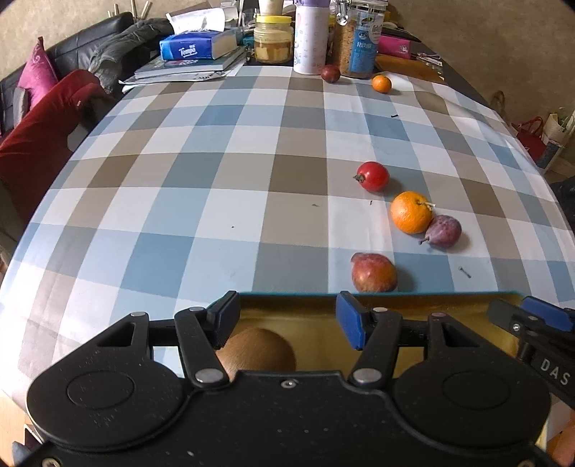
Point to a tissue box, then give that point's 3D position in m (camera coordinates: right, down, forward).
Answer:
(196, 45), at (-0.204, -0.414, 0.455)

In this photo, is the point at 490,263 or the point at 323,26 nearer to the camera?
the point at 490,263

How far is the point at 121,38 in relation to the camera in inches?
21.51

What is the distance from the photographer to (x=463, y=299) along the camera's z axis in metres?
0.188

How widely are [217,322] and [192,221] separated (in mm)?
175

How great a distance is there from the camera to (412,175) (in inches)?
12.03

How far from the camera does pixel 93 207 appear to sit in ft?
0.869

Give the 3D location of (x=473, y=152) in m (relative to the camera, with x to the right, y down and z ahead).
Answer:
(0.305, -0.135, 0.352)

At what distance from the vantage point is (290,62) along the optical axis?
0.507 meters

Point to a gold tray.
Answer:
[309,316]

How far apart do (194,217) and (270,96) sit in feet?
0.878

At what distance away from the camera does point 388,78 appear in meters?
0.465

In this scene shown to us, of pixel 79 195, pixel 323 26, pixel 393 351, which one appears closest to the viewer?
pixel 393 351

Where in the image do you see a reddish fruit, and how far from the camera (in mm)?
(374, 272), 198 mm

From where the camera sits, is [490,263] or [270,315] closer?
[270,315]

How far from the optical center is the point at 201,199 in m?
0.272

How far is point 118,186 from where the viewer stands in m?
0.284

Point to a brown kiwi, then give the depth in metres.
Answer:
[257,350], 0.154 metres

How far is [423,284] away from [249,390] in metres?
0.214

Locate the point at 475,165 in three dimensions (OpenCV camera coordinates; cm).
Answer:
(28.9, -10.7, 33.2)

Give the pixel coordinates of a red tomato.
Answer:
(373, 176)

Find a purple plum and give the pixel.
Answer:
(444, 231)

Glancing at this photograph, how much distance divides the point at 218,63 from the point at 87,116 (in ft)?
1.017
